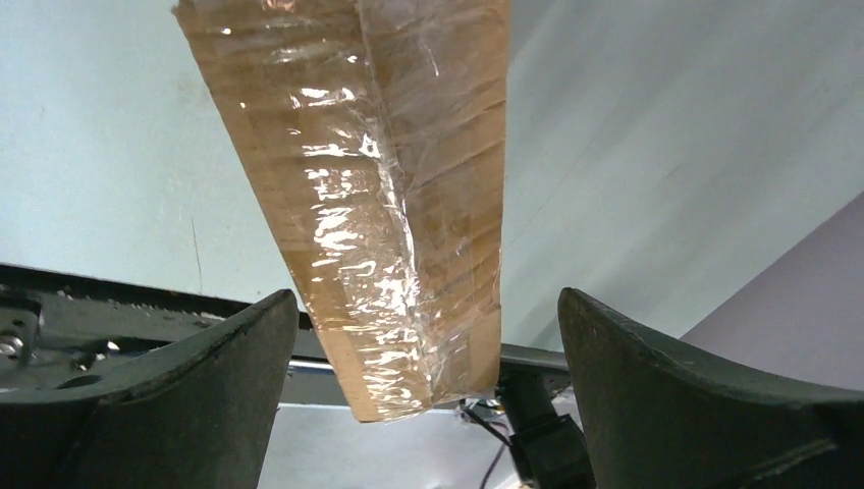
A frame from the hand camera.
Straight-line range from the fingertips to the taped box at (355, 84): 3 inches.
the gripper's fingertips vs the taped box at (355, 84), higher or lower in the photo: Lower.
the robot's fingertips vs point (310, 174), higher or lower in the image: Lower.
